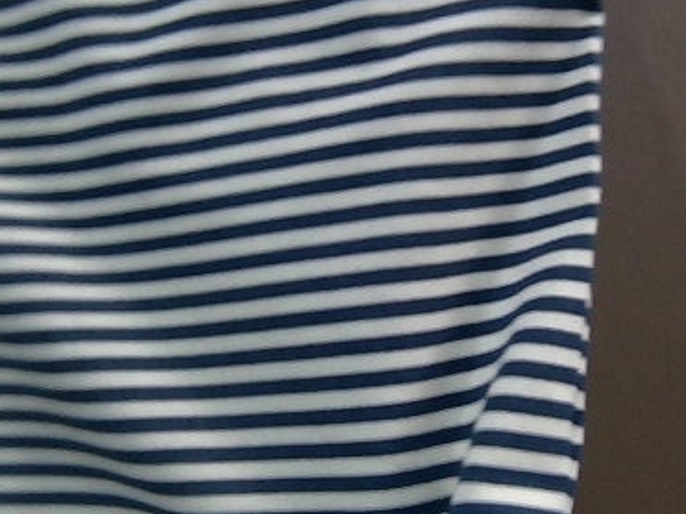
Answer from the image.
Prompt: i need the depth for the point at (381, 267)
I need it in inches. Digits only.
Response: 7.8

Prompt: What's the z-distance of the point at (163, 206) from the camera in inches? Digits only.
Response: 8.5

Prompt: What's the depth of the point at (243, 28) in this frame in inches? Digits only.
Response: 8.6

